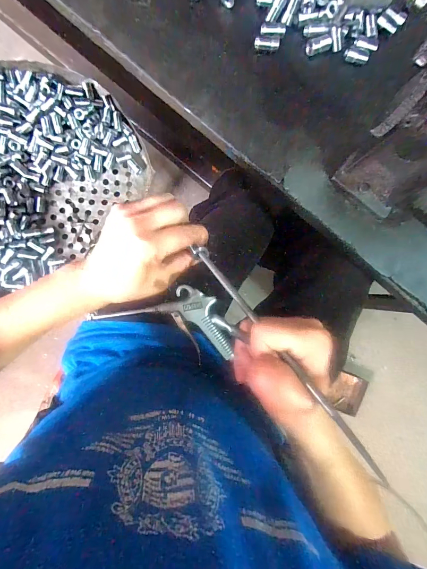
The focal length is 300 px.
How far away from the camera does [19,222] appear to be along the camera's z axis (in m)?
0.496

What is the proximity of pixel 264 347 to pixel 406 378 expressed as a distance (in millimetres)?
1041

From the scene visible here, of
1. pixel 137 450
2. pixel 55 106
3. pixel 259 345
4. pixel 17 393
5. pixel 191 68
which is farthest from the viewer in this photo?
pixel 17 393

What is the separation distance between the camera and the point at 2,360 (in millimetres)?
266

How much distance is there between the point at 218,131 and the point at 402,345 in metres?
0.963

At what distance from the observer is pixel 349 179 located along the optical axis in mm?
359

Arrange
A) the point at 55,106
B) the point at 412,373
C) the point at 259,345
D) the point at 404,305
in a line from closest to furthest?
the point at 259,345
the point at 404,305
the point at 55,106
the point at 412,373

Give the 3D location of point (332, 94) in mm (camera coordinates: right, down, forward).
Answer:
(146, -233, 368)

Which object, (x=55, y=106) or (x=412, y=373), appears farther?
(x=412, y=373)

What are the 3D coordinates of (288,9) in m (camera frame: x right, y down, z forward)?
(0.085, -0.312, 0.342)

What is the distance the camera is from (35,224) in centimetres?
51.3

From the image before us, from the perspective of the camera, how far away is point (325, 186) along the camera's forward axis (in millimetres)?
364

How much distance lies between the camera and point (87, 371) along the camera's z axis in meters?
0.420

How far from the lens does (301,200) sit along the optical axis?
14.25 inches

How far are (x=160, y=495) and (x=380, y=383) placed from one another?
1.019 metres

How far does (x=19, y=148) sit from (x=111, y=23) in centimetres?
26.8

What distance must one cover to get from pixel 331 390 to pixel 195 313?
0.779 metres

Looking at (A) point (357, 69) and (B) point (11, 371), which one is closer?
(A) point (357, 69)

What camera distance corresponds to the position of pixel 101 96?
20.41 inches

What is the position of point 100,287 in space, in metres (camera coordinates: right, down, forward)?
(-0.099, 0.003, 0.265)

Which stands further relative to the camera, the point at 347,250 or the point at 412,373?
the point at 412,373

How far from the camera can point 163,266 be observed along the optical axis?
27.2 cm

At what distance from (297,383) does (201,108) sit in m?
0.318
